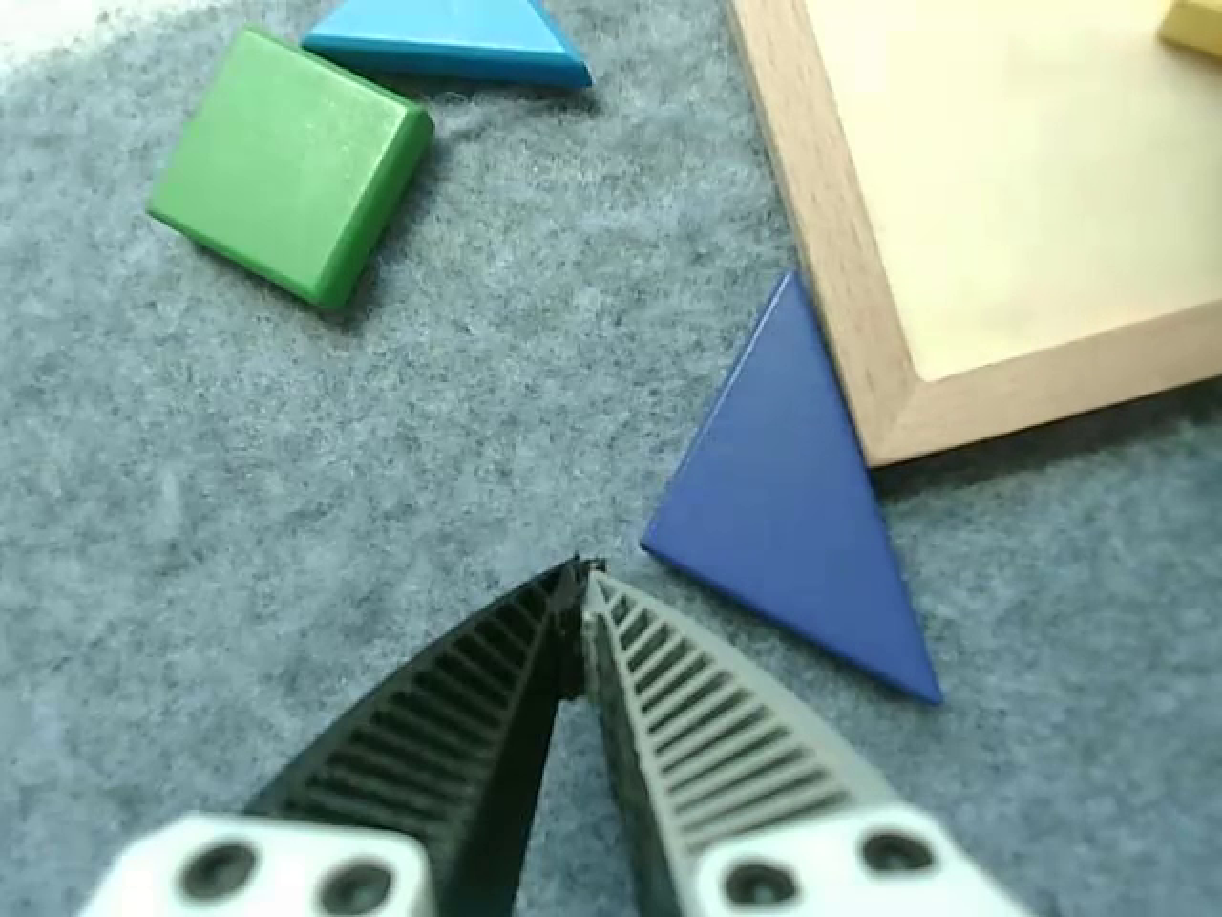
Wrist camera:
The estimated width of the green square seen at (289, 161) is 3.5 cm.
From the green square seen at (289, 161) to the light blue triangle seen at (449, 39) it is 3.2 cm.
